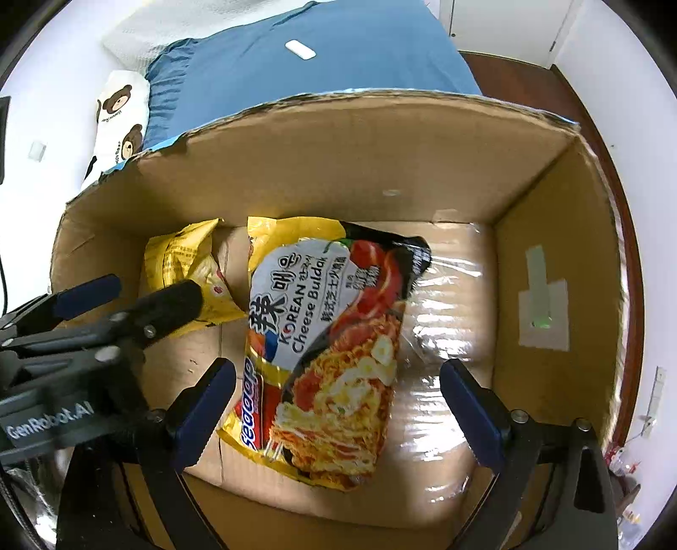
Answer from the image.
Distance of pixel [458, 276] from the lens in cm? Number only. 18.1
Could you estimate how much farther pixel [343, 364] is from the camera than pixel [511, 426] in cm? Number only. 10.1
What distance separates pixel [479, 281] from the camera in cm? Number only. 17.8
What's the camera's distance to pixel [439, 268] in cm? Number only. 18.2
Depth estimate for pixel [456, 307], please. In cm, please. Number only. 17.9
Report the depth value at pixel [169, 415]. In cm, please. Number only. 6.5
